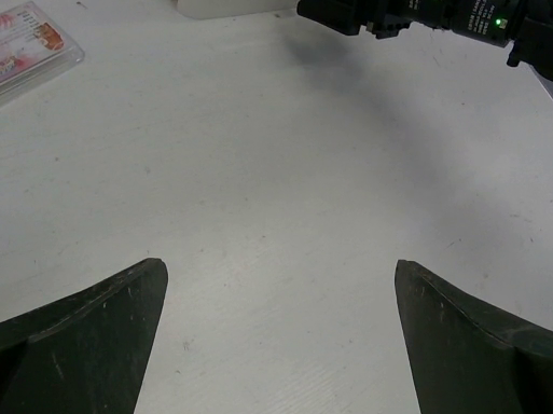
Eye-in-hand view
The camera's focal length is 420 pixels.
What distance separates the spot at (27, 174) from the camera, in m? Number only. 0.334
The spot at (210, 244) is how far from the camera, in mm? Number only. 363
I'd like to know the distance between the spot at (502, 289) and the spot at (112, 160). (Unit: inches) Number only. 16.6
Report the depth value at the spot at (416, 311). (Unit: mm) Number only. 122
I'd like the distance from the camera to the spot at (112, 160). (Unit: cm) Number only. 36.2
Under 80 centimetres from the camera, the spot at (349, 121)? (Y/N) Y
